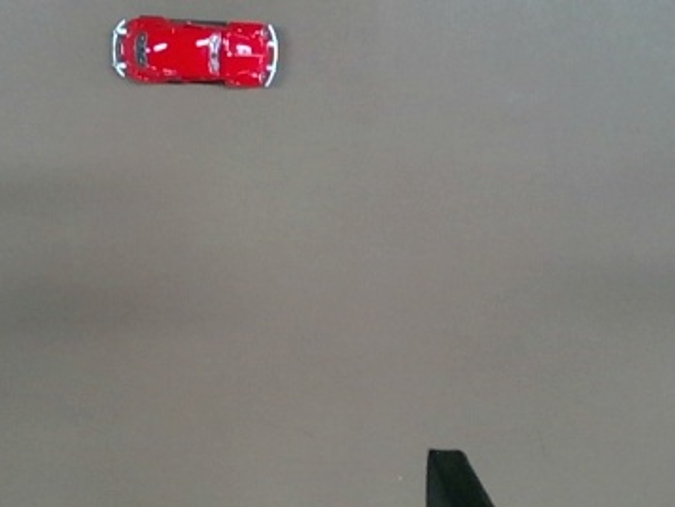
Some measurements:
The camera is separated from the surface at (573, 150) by 557 mm.
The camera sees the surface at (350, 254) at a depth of 566 mm.
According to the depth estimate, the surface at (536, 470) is 631 mm from the camera.
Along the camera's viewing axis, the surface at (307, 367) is 589 mm out.
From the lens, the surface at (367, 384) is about 597 mm away.
